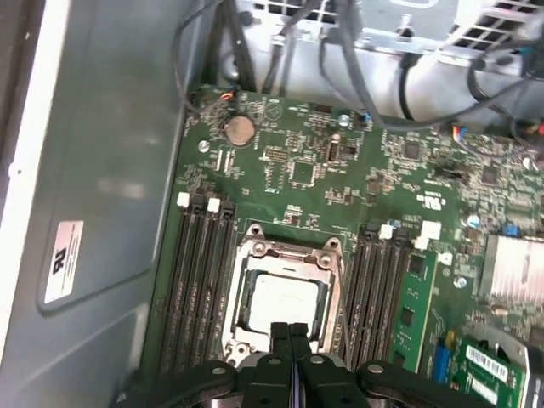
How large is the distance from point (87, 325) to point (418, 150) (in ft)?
0.749

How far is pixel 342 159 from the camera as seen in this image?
0.239m

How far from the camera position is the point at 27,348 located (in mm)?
116

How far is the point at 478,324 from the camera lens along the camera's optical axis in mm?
207

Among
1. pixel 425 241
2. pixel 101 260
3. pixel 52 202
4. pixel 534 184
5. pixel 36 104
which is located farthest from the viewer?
pixel 534 184

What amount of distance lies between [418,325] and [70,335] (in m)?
0.188

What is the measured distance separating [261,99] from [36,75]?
166mm

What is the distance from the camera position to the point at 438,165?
23.8 cm

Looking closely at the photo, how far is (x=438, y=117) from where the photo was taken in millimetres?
233

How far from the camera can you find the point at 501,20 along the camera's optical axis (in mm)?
212

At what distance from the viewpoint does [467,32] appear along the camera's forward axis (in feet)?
0.751

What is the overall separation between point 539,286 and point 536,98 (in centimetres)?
14.0

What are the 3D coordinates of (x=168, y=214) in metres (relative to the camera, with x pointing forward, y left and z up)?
(0.238, 0.071, -0.005)

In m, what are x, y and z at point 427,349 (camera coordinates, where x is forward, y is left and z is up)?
(0.235, -0.111, -0.100)

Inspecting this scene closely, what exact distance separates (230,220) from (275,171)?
0.153ft

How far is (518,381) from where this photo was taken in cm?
16.7

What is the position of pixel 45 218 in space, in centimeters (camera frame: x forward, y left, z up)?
(11.3, 7.6, -0.4)

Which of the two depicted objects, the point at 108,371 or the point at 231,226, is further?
the point at 231,226

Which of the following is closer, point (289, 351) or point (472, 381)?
point (289, 351)

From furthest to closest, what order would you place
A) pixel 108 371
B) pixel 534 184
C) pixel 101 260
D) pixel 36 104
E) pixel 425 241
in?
pixel 534 184 → pixel 425 241 → pixel 108 371 → pixel 101 260 → pixel 36 104

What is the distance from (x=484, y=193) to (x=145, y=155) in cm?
22.9

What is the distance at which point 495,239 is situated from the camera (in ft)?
0.750

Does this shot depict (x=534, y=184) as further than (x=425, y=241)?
Yes
